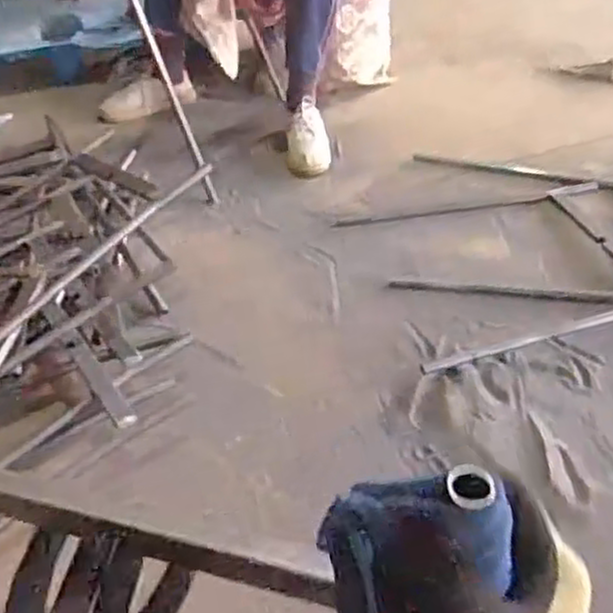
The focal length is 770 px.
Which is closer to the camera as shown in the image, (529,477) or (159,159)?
(529,477)

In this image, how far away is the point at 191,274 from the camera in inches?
59.07

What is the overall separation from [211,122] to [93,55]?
20.04 inches

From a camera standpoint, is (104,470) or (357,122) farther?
(357,122)

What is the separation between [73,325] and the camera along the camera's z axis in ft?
4.299

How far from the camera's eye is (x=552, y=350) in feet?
4.536

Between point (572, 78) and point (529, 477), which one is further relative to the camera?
point (572, 78)

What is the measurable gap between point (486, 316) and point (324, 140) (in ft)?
2.227

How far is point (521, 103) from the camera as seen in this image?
232.8 cm

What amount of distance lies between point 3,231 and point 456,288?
91.6 cm

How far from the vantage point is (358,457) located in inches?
48.63

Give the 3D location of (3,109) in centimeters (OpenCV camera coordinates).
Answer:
(-84.7, -55.0, 208.6)

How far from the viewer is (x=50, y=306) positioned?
4.318 feet

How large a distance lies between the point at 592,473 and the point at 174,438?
0.644 meters

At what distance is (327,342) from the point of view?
1.349 m

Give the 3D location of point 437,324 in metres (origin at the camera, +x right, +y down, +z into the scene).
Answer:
(0.246, 0.032, 1.463)

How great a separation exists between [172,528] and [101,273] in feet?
1.455

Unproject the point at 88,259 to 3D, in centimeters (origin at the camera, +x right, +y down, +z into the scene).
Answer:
(-38.1, -8.2, 132.7)

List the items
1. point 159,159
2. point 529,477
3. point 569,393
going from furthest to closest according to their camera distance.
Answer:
point 159,159
point 569,393
point 529,477

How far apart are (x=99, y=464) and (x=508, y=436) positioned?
63.1cm

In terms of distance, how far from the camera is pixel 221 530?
3.983 feet

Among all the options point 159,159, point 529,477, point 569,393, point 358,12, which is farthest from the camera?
point 358,12

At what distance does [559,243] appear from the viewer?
158.6 cm
